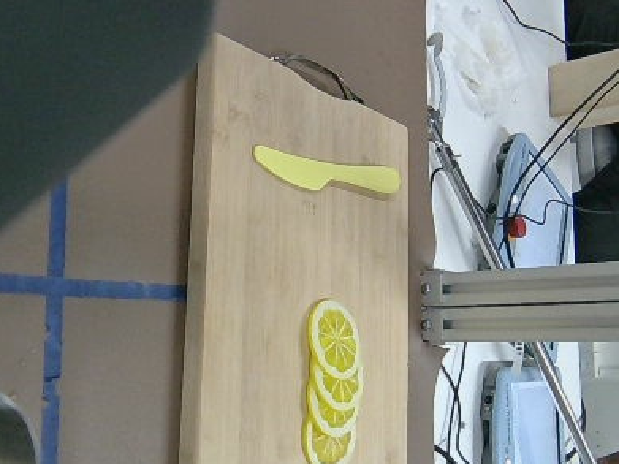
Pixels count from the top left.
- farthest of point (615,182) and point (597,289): Point (615,182).
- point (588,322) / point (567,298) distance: 25 millimetres.
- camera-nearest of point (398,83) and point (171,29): Point (171,29).
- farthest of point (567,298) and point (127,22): Point (567,298).
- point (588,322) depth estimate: 576 millimetres.
